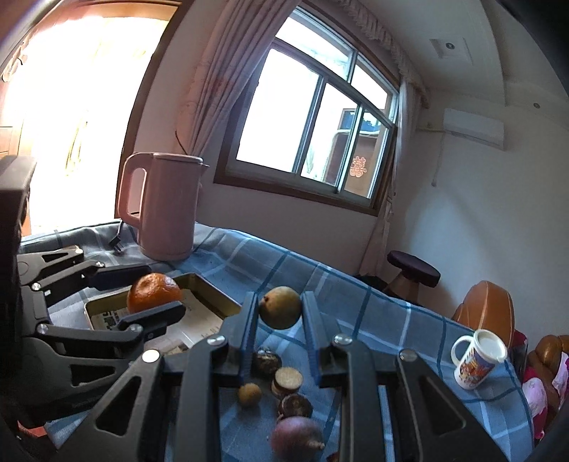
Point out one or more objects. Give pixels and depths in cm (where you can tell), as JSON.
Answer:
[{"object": "blue checked cloth", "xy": [373, 313], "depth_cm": 39.7}, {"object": "greenish-brown pear", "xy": [280, 307], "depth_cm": 11.2}, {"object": "purple fruit", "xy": [297, 439]}]

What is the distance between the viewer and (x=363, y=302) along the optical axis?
41.5cm

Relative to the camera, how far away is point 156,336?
11.6cm

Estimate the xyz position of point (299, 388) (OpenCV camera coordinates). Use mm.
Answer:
(28, 185, 230)

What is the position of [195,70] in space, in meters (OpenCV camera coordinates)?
(-0.427, -0.895, 0.801)

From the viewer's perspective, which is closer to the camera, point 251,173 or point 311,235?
point 251,173

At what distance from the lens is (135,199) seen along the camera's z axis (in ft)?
3.13

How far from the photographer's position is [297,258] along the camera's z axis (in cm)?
49.6

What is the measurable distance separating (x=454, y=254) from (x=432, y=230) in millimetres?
382

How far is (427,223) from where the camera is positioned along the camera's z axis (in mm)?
2069

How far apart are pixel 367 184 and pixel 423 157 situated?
2.808ft

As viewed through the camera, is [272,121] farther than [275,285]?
Yes

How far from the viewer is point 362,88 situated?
1.63 meters

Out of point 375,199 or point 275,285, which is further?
point 375,199

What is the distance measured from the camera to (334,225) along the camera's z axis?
75.85 inches

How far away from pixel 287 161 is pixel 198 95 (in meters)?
0.84

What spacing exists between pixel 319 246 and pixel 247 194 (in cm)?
88.7

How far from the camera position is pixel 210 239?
54.0 centimetres
